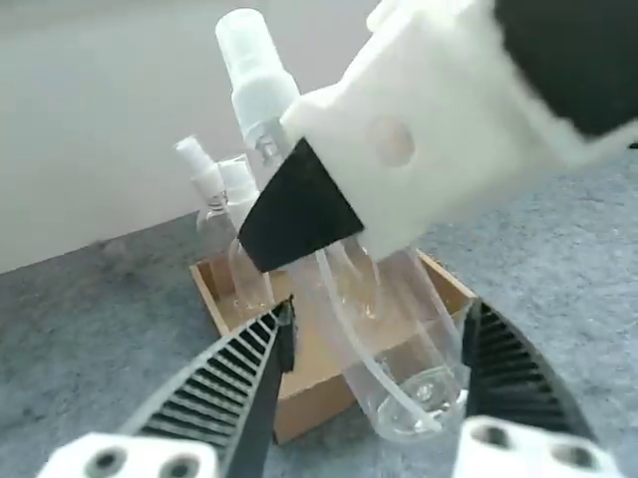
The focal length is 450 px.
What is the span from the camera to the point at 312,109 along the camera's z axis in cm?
9.5

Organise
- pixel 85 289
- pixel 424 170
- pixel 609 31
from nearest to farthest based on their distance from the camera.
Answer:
pixel 609 31 < pixel 424 170 < pixel 85 289

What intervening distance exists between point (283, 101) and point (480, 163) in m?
0.083

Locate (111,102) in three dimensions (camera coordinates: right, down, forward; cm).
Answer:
(-18.9, -12.5, 41.3)

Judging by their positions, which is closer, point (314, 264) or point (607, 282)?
point (314, 264)

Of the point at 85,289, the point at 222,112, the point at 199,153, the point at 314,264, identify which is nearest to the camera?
the point at 314,264

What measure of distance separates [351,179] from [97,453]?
0.225ft

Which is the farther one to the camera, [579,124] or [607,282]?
[607,282]

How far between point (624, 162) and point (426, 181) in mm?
517

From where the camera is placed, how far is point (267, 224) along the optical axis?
120 millimetres

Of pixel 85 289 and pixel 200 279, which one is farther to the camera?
pixel 85 289

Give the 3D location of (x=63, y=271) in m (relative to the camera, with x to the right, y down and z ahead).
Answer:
(-0.247, 0.031, 0.438)

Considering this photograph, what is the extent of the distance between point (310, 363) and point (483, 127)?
0.259 meters

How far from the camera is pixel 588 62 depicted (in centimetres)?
6.6

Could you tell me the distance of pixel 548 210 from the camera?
1.415 feet

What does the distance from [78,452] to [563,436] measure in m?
0.080

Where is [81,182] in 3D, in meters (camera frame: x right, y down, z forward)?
(-0.229, -0.055, 0.438)

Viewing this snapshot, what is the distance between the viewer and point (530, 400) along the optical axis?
0.085 metres

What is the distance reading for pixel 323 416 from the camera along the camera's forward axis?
27.1 centimetres

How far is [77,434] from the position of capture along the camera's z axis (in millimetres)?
289

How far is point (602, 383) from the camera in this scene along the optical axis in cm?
27.5

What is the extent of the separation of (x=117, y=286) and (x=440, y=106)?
39.5 cm

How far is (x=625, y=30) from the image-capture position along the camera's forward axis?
63 millimetres
